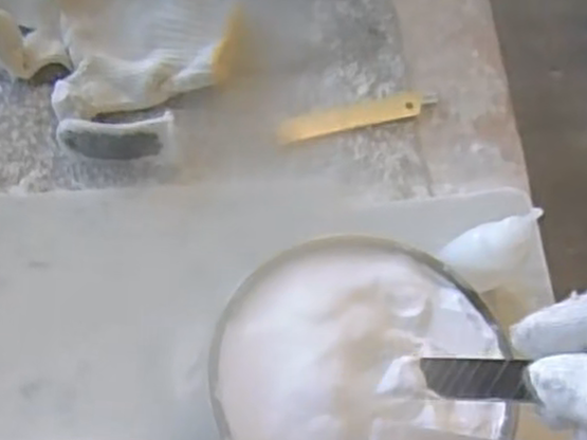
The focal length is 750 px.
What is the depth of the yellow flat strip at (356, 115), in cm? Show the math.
Endpoints: (275, 133), (437, 98)
True span ≈ 10.5 cm
Span in pixels = √((437 - 275)² + (133 - 98)²) = 166 px
Distance = focal length × true span / span in pixels = 750 × 10.5 / 166 = 47.4 cm
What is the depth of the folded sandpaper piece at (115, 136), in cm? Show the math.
Endpoints: (56, 136), (172, 128)
True span ≈ 6.9 cm
Span in pixels = √((172 - 56)² + (136 - 128)²) = 116 px
Distance = focal length × true span / span in pixels = 750 × 6.9 / 116 = 44.6 cm
